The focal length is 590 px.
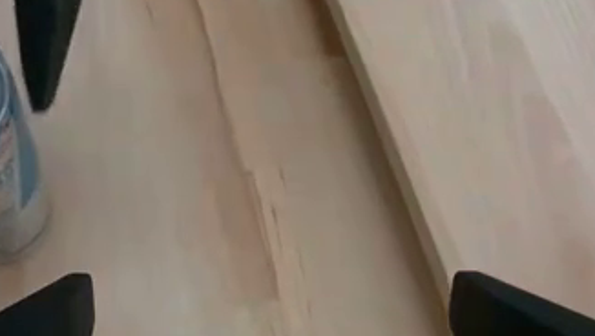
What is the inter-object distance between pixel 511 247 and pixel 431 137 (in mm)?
68

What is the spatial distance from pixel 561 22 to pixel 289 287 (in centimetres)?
23.0

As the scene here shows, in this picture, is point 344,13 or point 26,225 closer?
point 26,225

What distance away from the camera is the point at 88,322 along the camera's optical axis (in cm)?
9.8

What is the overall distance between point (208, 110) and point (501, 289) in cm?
25.9

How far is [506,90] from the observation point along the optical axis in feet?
1.140

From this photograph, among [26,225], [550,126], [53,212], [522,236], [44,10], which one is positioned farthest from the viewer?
[550,126]

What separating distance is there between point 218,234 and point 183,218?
0.021 metres

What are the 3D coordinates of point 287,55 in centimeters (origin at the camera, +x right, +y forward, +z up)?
(-0.8, 36.8, 6.9)

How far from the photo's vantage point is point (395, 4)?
34.7cm

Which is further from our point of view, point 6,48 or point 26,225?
point 6,48

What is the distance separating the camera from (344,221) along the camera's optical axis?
0.338 m

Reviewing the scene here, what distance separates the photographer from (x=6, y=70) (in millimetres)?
176

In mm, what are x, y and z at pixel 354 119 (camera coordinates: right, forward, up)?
(33, 365, 29)

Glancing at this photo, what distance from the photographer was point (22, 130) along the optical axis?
0.199 metres

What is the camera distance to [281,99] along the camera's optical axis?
356 mm

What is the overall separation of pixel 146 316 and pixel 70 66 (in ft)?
0.482

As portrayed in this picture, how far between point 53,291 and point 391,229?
0.887ft

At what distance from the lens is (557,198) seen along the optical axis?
33.0cm

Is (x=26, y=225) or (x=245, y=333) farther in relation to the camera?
(x=245, y=333)

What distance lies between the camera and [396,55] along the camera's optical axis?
1.099ft

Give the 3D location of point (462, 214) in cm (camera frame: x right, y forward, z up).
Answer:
(8.2, 30.9, -2.4)

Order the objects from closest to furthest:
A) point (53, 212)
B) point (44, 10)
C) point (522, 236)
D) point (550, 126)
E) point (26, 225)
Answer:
point (44, 10) < point (26, 225) < point (53, 212) < point (522, 236) < point (550, 126)
